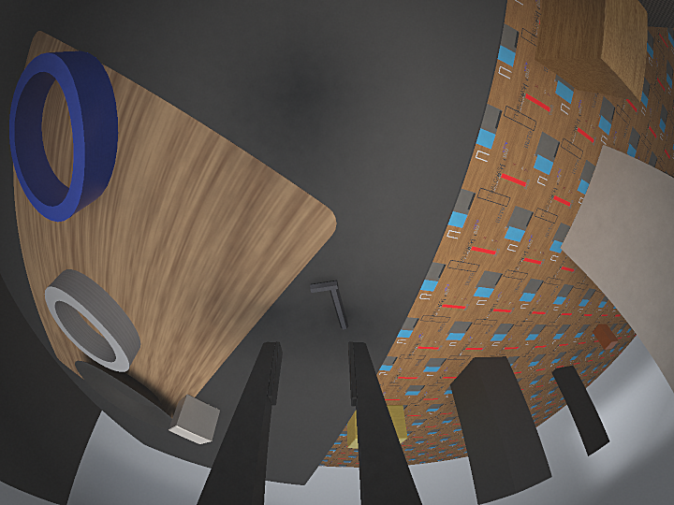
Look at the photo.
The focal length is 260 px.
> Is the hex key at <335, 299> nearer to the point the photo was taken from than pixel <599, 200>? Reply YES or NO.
YES
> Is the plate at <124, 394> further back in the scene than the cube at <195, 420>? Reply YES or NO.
YES
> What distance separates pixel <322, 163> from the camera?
~10 cm
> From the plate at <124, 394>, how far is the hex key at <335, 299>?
~38 cm
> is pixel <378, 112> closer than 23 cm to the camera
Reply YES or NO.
YES
